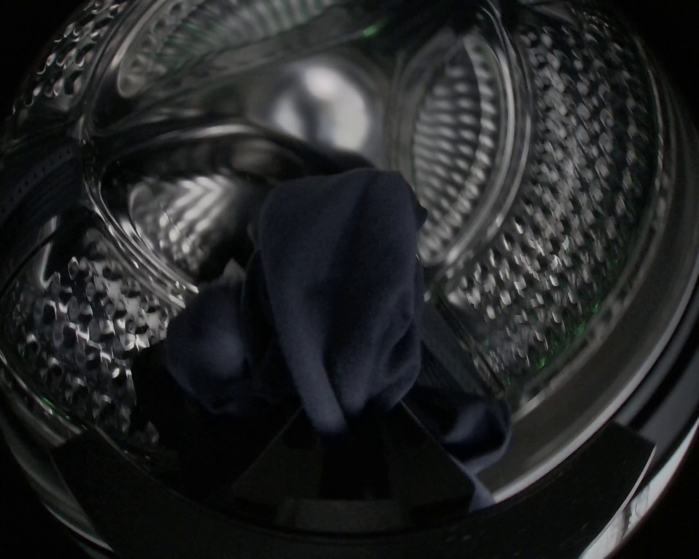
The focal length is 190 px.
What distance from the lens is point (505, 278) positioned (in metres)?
0.203

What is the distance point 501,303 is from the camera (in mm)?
200

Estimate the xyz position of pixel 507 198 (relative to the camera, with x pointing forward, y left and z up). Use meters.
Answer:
(0.205, -0.222, 0.113)

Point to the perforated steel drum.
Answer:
(576, 182)

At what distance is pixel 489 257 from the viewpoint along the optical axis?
228mm

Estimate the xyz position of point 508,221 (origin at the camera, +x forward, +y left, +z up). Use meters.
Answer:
(0.208, -0.221, 0.080)

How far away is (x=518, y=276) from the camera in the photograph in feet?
0.620

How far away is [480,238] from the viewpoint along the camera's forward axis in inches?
9.39

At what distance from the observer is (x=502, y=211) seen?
21.3 cm

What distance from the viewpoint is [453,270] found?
0.260 metres

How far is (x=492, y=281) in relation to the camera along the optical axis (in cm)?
21.8
